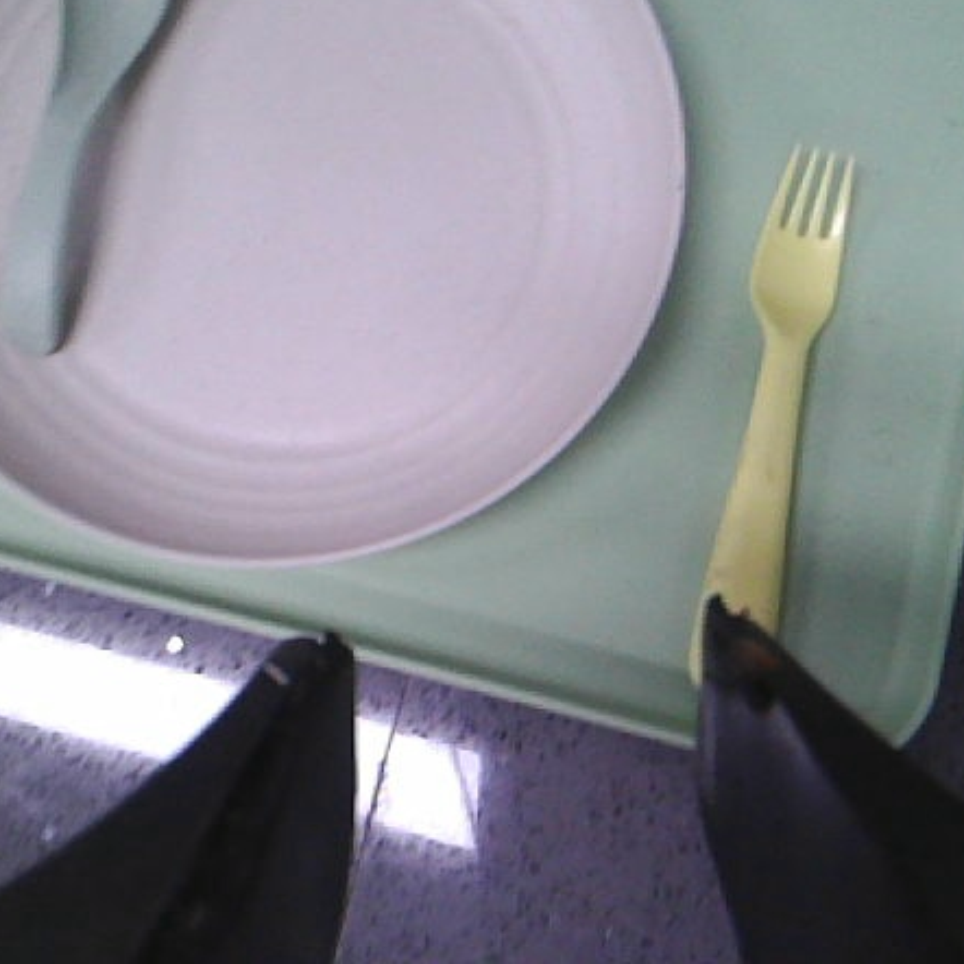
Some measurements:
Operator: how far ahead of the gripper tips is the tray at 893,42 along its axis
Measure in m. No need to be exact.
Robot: 0.25 m.
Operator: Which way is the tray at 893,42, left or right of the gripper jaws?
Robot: Right.
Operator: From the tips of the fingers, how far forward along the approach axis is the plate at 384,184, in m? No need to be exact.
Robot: 0.22 m.
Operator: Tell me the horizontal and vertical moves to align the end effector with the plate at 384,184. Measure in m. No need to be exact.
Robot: Left by 0.04 m; up by 0.02 m.
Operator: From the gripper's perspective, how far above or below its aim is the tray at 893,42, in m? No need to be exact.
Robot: Up by 0.06 m.
